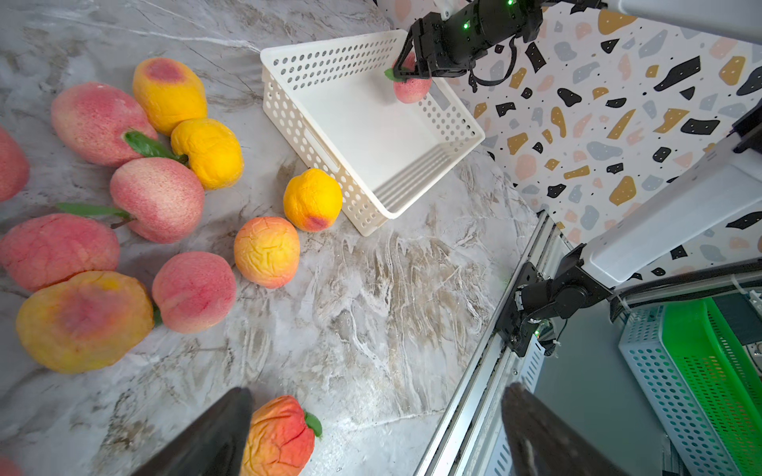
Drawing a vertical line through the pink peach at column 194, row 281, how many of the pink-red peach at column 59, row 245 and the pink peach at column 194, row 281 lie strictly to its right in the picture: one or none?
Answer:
none
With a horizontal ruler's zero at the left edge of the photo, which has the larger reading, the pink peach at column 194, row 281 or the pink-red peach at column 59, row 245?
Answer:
the pink peach
